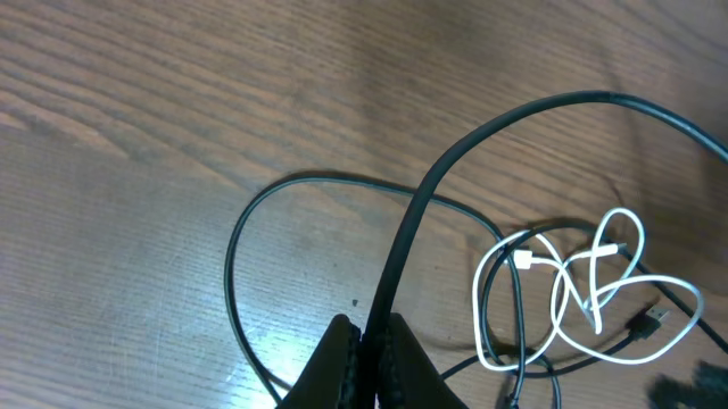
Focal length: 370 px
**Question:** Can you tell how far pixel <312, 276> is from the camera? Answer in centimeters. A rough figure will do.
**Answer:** Maybe 26 centimeters.

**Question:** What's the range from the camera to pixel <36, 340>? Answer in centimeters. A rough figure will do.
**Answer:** 24 centimeters, roughly.

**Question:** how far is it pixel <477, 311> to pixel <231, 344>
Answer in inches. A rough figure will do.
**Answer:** They're about 7 inches apart.

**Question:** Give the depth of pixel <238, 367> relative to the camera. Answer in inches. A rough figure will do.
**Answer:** 10 inches, roughly.

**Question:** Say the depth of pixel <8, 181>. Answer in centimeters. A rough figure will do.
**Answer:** Pixel <8, 181> sits about 23 centimeters away.

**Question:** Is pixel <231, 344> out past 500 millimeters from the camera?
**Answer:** no

